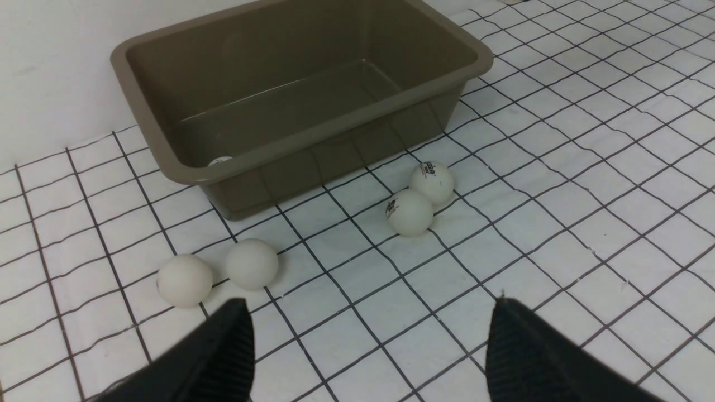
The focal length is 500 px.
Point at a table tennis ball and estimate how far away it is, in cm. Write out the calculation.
Pixel: (185, 282)
Edge pixels: (166, 262), (203, 299)
Size in the image = √((203 - 166)² + (299 - 262)²) = 52 px
Real size ≈ 3.8 cm
Distance from the camera = focal length × real size / size in the image = 500 × 3.8 / 52 = 36.5 cm
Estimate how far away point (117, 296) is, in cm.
39.7
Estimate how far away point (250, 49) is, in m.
0.523
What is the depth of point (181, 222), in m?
0.448
